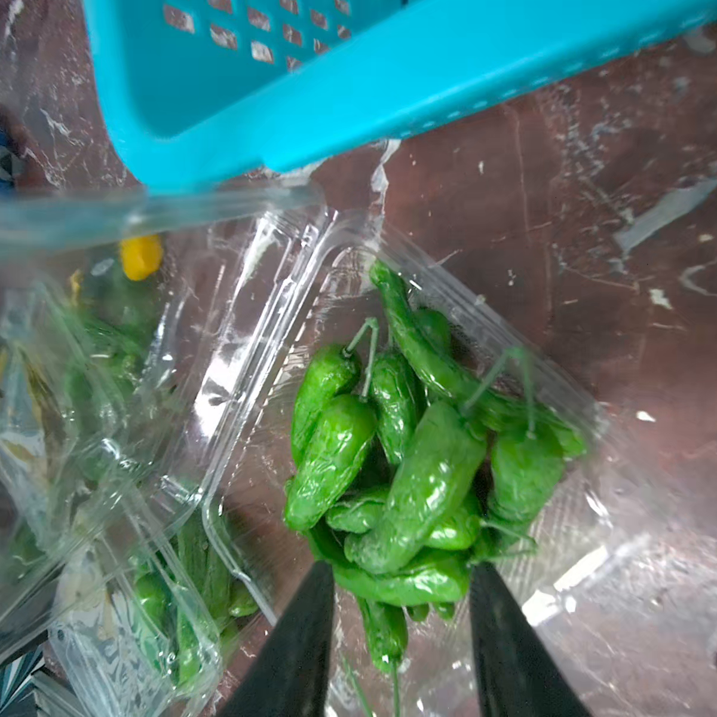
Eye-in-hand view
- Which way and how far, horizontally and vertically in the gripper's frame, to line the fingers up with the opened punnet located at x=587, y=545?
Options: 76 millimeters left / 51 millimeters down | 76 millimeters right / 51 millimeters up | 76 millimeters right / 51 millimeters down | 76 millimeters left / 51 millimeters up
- 76 millimeters right / 51 millimeters down
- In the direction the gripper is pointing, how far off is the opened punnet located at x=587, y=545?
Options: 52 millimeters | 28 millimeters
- 52 millimeters
